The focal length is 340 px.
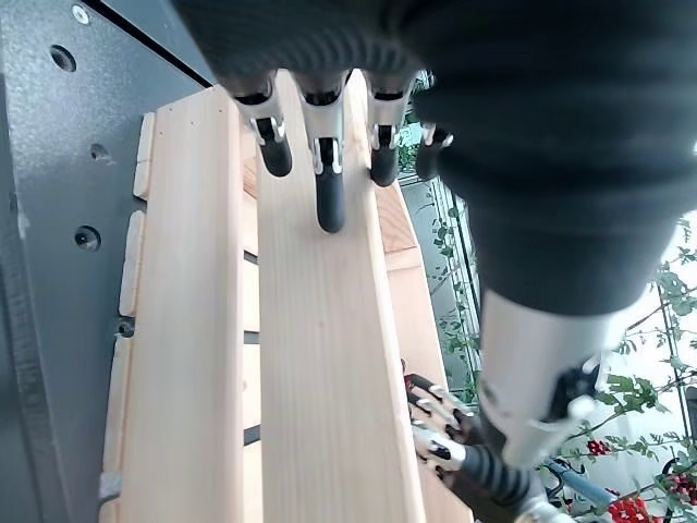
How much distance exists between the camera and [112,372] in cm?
17.9

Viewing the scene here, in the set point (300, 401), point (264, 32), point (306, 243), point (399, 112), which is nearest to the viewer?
point (264, 32)

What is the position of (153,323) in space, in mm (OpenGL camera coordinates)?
(-109, -23, -183)

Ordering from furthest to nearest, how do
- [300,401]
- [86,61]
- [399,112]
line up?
[86,61] → [300,401] → [399,112]

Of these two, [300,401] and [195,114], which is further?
[195,114]

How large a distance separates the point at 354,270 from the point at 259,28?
0.334 ft

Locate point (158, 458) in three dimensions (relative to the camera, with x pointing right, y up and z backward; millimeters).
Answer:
(-93, -83, -160)

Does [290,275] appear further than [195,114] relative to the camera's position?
No

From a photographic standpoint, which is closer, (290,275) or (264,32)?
(264,32)

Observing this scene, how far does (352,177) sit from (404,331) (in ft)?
1.194

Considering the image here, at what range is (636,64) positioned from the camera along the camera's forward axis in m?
0.042

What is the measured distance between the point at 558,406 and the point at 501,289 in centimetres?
3.0

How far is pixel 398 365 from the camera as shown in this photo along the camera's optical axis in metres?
0.141

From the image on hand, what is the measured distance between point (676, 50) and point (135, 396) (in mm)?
219

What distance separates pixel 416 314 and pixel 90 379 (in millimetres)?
403

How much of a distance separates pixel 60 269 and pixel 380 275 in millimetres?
153

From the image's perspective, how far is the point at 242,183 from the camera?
0.199 m

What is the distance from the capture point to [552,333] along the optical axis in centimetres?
6.4

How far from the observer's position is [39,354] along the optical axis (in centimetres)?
15.0

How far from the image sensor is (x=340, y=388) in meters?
0.143

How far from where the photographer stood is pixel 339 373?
14.5 cm

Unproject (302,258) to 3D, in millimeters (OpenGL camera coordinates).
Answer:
(-27, 11, -167)

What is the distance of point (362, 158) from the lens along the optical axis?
171 mm
